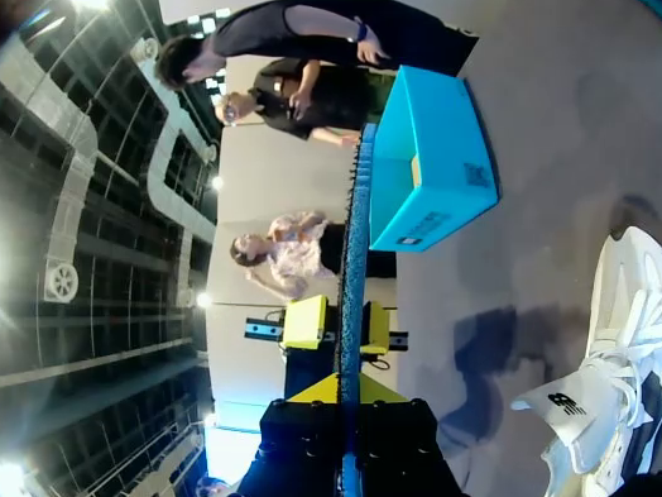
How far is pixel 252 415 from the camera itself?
1.680 meters

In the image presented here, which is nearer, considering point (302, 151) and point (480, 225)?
point (480, 225)

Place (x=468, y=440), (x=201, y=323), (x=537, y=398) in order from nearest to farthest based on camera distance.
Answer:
(x=537, y=398) < (x=468, y=440) < (x=201, y=323)

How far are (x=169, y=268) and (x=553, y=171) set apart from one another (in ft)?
19.924

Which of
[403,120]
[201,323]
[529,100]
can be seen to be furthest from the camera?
[201,323]

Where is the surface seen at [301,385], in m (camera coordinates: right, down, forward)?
(-0.027, 0.114, 0.202)

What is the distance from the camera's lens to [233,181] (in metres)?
1.954

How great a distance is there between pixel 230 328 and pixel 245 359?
0.263 metres

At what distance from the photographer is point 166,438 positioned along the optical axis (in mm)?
3865

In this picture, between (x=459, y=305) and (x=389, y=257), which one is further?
(x=389, y=257)

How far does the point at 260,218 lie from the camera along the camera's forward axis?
1955mm

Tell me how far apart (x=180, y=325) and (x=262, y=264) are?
468.1 centimetres

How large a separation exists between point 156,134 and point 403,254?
204.94 inches

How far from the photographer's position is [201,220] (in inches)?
219.39

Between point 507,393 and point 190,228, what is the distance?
5.982 metres

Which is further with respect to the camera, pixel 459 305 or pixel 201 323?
pixel 201 323

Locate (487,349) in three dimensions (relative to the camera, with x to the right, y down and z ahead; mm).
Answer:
(260, 164, 364)

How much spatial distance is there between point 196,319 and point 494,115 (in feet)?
22.155

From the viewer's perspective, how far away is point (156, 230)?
4.479 metres

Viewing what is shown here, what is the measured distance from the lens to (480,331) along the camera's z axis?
15.38 inches

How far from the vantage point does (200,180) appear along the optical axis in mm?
5488

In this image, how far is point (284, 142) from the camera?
1.956m

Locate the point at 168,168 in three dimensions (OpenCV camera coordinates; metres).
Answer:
(-3.278, -1.679, 4.489)
